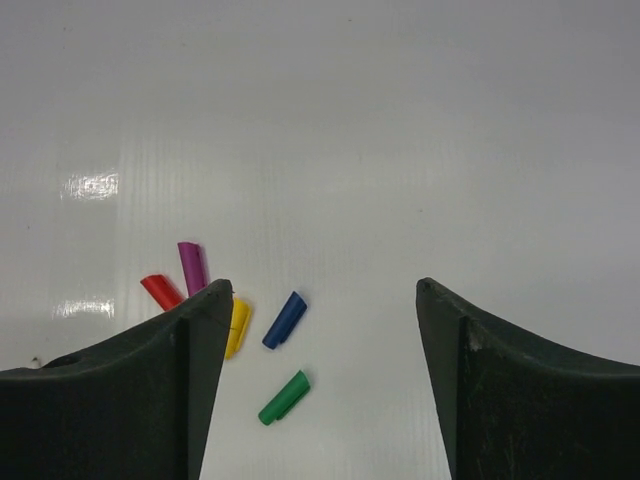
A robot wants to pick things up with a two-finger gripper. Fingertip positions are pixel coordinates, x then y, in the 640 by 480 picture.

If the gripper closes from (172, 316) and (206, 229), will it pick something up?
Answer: No

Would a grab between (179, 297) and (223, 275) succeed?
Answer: No

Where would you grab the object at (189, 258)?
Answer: [[188, 231], [195, 295]]

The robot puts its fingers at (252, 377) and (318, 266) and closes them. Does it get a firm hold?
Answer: Yes

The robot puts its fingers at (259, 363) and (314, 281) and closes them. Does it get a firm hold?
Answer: Yes

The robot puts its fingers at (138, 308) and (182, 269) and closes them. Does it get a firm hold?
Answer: No

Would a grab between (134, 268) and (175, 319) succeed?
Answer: Yes

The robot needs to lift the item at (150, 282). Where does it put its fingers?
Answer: [[126, 255], [194, 324]]

